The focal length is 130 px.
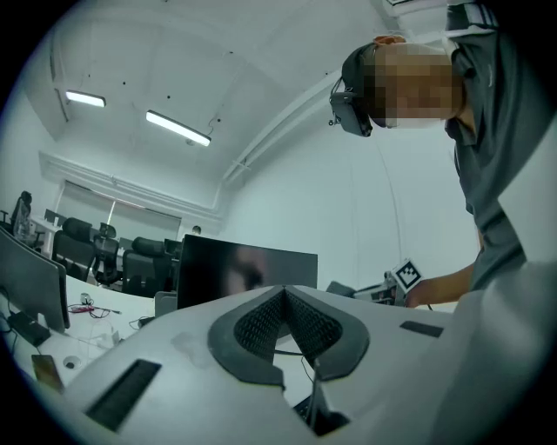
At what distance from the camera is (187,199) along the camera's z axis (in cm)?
250.9

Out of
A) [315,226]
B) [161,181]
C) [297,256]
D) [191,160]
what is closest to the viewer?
[297,256]

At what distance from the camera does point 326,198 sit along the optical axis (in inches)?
47.44

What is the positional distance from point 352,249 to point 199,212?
3.12 metres

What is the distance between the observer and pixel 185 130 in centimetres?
152.4

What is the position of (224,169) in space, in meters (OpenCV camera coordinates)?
(-1.475, -1.364, 3.145)

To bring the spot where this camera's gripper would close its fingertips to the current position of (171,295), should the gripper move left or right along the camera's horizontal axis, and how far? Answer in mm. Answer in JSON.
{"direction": "left", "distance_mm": 367}

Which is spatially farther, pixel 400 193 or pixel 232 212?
pixel 232 212

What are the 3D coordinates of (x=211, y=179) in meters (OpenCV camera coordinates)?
(-1.675, -1.027, 2.870)

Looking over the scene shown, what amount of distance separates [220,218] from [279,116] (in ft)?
8.73

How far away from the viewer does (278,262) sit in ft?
1.61

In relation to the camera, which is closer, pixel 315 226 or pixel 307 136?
pixel 315 226

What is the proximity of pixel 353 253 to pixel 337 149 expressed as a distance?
1070 mm

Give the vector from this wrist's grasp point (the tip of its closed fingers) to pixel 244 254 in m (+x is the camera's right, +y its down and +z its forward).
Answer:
(-0.124, 0.050, 0.294)

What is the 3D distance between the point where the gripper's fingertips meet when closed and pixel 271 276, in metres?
0.38

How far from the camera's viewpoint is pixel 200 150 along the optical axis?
253.4cm

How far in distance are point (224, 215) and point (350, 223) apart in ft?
9.91

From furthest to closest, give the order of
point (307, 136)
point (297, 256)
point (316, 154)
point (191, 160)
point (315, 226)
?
point (191, 160) → point (307, 136) → point (316, 154) → point (315, 226) → point (297, 256)

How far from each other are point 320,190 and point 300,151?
0.80 m

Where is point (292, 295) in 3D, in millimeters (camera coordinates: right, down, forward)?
(9, 58, 94)

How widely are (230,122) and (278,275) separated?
105.71 inches

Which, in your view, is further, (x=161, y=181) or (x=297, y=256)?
(x=161, y=181)

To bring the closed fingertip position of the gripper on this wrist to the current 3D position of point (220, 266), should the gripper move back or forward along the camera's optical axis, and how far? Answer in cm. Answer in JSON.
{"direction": "forward", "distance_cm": 23.7}

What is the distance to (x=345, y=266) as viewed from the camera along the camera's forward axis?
0.91 meters

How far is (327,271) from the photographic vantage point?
100.9 centimetres

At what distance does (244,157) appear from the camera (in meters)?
2.24

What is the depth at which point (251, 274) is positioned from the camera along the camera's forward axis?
0.41 metres
